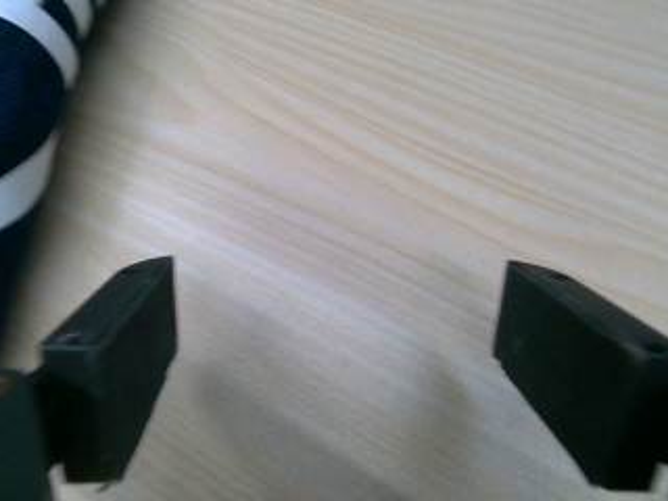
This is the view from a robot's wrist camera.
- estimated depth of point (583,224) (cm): 14.8
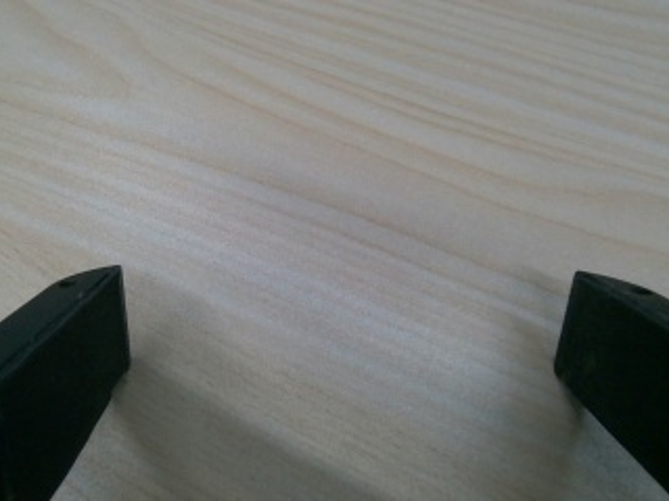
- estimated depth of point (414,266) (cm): 11.3
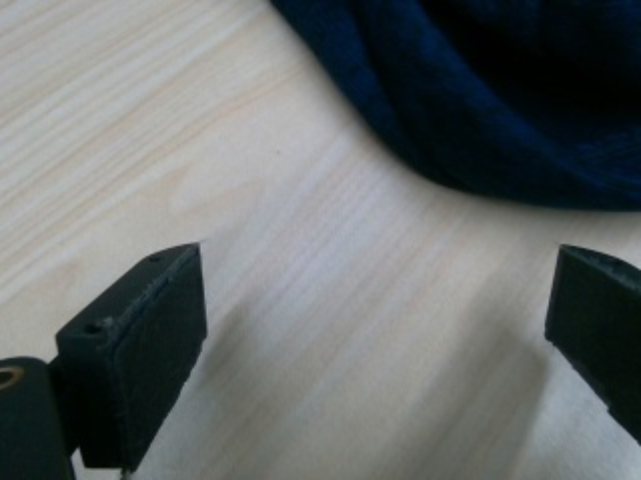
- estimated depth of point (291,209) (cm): 12.8
